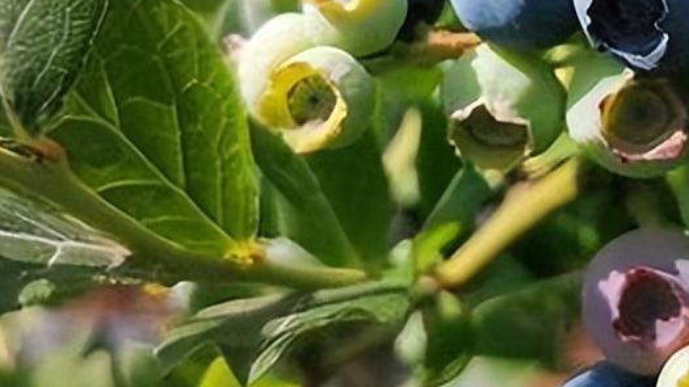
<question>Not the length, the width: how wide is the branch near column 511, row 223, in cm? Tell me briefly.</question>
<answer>Around 0.3 cm across.</answer>
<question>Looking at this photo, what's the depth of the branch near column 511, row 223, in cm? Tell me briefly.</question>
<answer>Looks like 21.1 cm.</answer>
